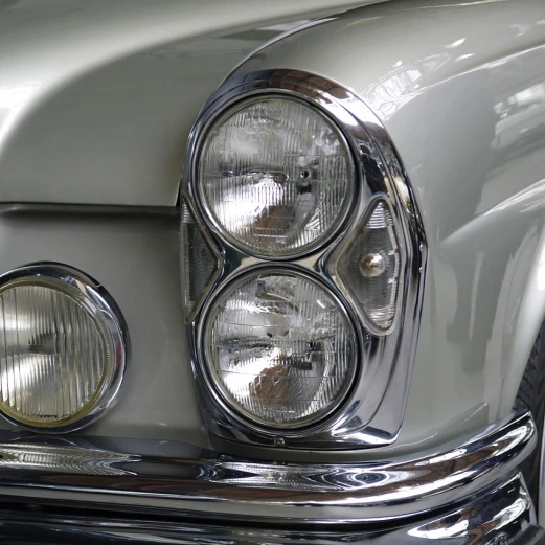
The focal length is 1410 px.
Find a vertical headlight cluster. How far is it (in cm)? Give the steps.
Position in the image: (291, 263)
Endpoints: (281, 71), (303, 445)
Size in the image = sqrt((303 - 281)**2 + (445 - 71)**2) = 375 px
Real size ~ 33.6 cm
Distance = focal length * real size / size in the image = 1410 * 33.6 / 375 = 126.3 cm
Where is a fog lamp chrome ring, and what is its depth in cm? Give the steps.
Position in the image: (49, 346)
Endpoints: (22, 267), (74, 430)
Size in the image = sqrt((74 - 22)**2 + (430 - 267)**2) = 171 px
Real size ~ 16.5 cm
Distance = focal length * real size / size in the image = 1410 * 16.5 / 171 = 136.1 cm
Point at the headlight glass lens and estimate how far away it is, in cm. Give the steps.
Position in the image: (276, 176)
Endpoints: (243, 103), (308, 249)
Size in the image = sqrt((308 - 243)**2 + (249 - 103)**2) = 160 px
Real size ~ 14.3 cm
Distance = focal length * real size / size in the image = 1410 * 14.3 / 160 = 126.0 cm
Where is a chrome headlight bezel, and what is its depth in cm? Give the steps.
Position in the image: (320, 262)
Endpoints: (304, 73), (339, 447)
Size in the image = sqrt((339 - 304)**2 + (447 - 73)**2) = 376 px
Real size ~ 33.3 cm
Distance = focal length * real size / size in the image = 1410 * 33.3 / 376 = 124.9 cm
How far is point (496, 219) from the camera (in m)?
1.319
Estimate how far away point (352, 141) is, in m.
1.235
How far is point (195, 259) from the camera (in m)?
1.306
